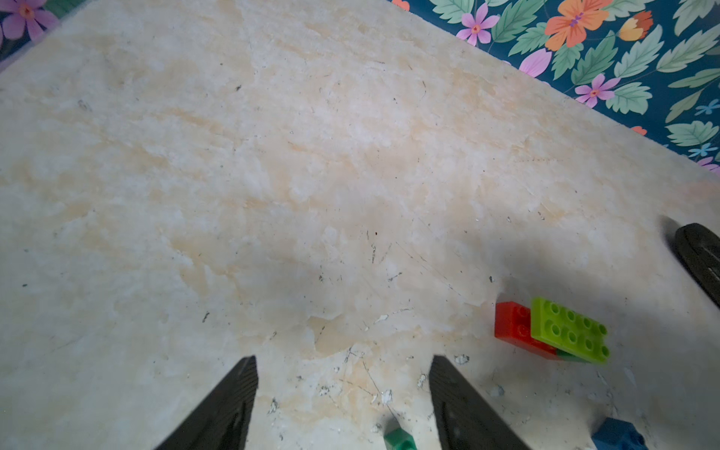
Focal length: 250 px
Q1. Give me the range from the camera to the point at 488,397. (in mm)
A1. Around 74 millimeters

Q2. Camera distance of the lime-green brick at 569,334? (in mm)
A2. Around 205 millimeters

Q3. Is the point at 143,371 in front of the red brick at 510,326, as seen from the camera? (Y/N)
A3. Y

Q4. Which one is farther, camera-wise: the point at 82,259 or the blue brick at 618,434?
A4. The blue brick at 618,434

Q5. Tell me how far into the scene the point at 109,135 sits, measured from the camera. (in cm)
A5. Around 21.9 centimeters

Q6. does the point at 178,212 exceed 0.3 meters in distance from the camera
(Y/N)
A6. N

